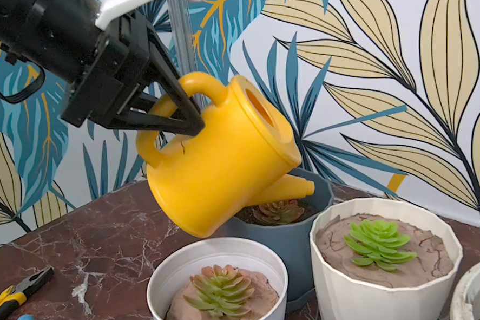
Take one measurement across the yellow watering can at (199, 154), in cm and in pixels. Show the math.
Physical size ~ 14.0 cm
Endpoints: (146, 176), (286, 119)
Size in pixels = sqrt((286 - 146)**2 + (176 - 119)**2) = 151 px
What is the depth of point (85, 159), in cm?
77.7
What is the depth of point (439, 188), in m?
0.61
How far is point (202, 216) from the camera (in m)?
0.34
